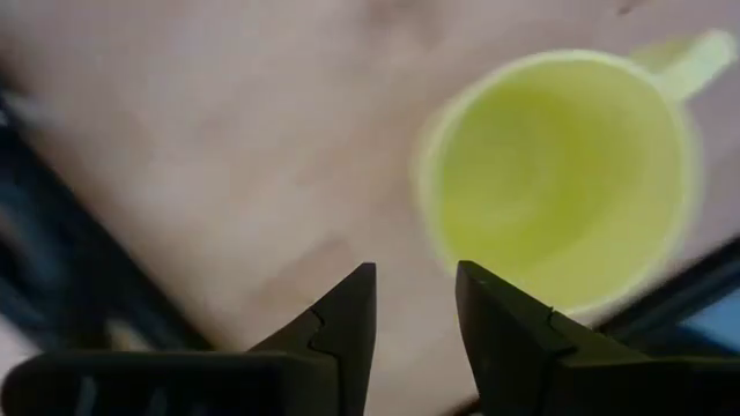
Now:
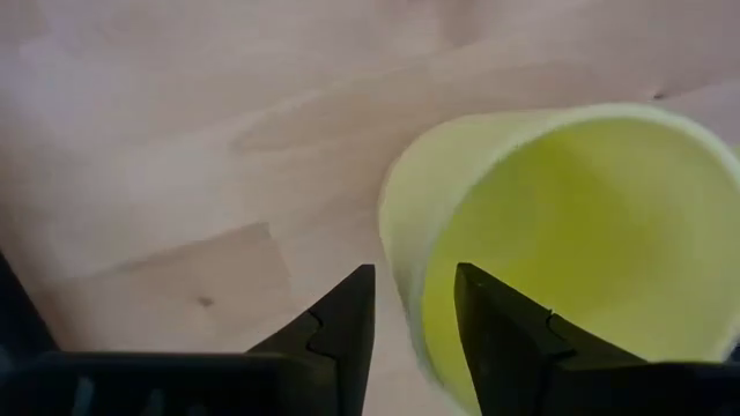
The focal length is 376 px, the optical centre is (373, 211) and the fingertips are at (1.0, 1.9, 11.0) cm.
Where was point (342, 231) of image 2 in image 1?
[395, 226]
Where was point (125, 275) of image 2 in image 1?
[251, 294]
